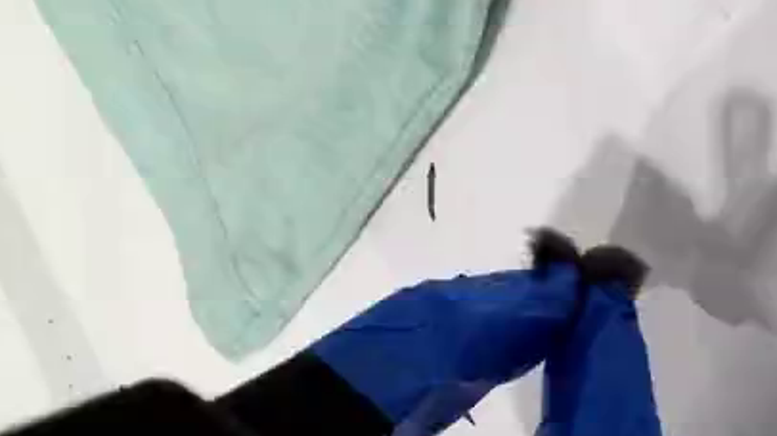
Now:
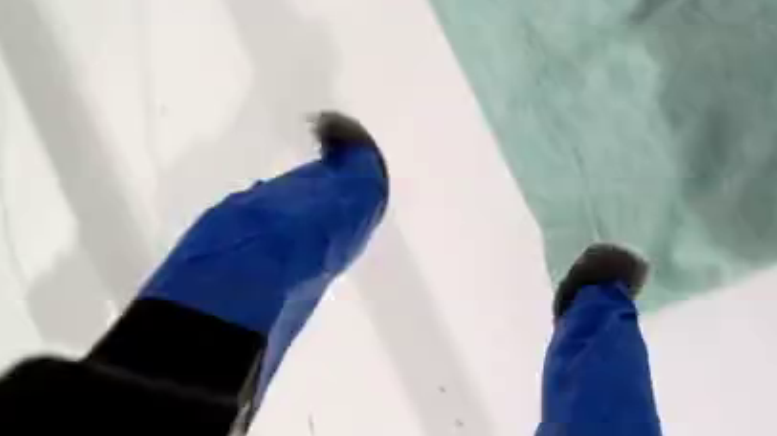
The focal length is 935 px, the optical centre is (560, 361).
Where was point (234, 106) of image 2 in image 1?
out of view
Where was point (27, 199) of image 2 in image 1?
out of view
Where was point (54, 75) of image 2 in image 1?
out of view
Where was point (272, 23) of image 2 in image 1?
out of view
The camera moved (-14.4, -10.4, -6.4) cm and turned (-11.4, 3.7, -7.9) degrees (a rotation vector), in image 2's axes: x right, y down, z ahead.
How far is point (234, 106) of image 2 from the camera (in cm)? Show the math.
Match in image 1: out of view, so can't triangulate
Estimated depth ≈ 36.7 cm
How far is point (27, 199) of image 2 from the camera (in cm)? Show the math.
Match in image 1: out of view, so can't triangulate
Estimated depth ≈ 45.6 cm
